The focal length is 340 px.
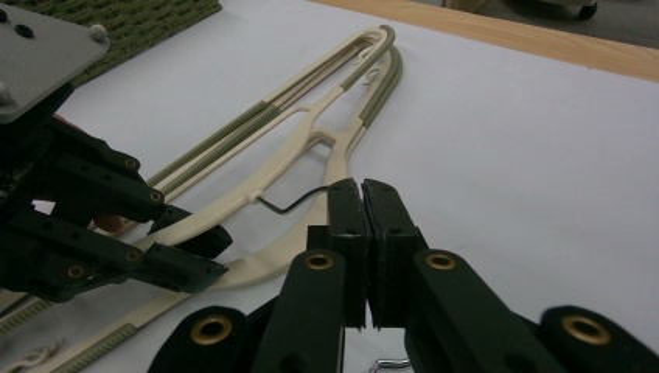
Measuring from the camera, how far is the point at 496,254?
0.628ft

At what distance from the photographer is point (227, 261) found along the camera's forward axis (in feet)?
0.68

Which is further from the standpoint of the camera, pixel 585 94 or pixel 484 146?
pixel 585 94

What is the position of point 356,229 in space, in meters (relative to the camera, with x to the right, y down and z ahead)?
(0.006, 0.010, 0.079)

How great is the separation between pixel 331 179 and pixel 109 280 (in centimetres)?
13.7

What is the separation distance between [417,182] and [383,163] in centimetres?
2.9

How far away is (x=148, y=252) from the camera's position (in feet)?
0.52

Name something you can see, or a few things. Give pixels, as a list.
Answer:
- thin wire hook [285, 212]

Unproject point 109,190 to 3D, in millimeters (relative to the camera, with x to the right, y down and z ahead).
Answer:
(-109, 2, 167)

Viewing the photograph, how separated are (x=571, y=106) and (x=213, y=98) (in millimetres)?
303

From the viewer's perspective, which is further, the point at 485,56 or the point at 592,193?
the point at 485,56

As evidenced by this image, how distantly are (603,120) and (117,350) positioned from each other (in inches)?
13.76

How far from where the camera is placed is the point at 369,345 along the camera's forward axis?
16.8 cm

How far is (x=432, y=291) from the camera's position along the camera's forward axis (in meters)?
0.06

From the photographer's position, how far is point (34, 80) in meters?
0.12

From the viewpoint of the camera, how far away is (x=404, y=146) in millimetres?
252

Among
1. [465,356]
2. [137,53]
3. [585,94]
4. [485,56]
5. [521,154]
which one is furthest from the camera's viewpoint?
[137,53]

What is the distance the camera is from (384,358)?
164 mm
